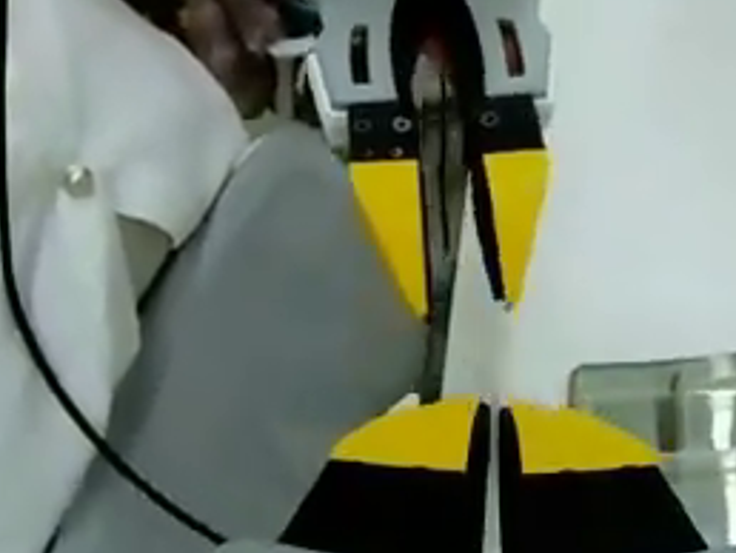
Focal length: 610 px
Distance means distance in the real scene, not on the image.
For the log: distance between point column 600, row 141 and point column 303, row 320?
about 26.0cm
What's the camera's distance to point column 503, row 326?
about 37.2cm
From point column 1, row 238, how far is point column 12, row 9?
about 9.0cm
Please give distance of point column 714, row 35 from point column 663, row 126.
about 12.8cm
